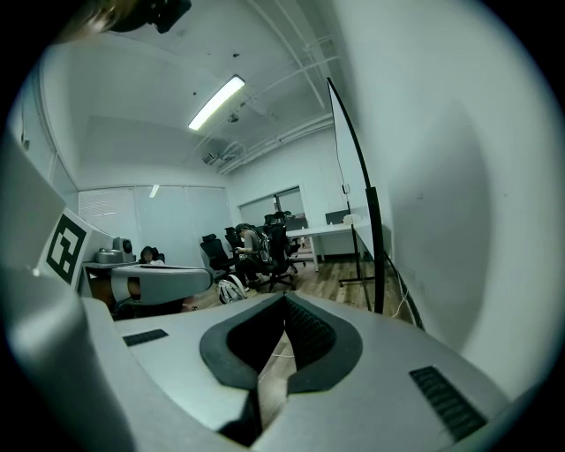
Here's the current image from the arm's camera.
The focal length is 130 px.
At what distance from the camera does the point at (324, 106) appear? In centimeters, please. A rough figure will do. 207 cm.
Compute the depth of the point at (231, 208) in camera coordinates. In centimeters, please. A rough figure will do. 395 cm.
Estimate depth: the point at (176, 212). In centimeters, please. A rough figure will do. 261 cm.
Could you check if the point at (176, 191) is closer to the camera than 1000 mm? No.
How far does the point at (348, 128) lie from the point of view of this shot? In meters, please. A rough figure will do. 0.45 m.
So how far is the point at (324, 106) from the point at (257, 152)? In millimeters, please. 1837 mm.
